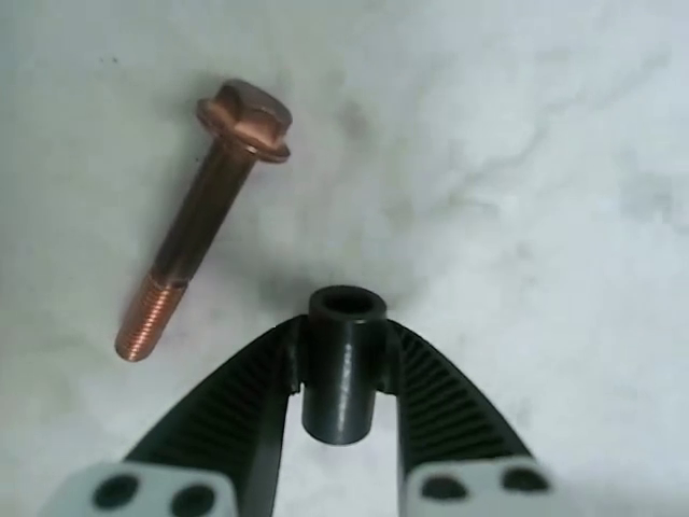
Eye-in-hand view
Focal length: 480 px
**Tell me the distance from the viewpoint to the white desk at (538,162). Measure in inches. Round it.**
approximately 4 inches

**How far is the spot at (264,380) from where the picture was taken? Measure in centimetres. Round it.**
approximately 10 centimetres

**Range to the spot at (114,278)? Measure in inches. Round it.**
approximately 5 inches

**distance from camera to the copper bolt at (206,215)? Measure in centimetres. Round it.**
approximately 11 centimetres

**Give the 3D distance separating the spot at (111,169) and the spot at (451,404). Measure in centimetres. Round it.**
approximately 9 centimetres

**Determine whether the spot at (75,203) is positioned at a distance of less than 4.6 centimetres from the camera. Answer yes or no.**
no

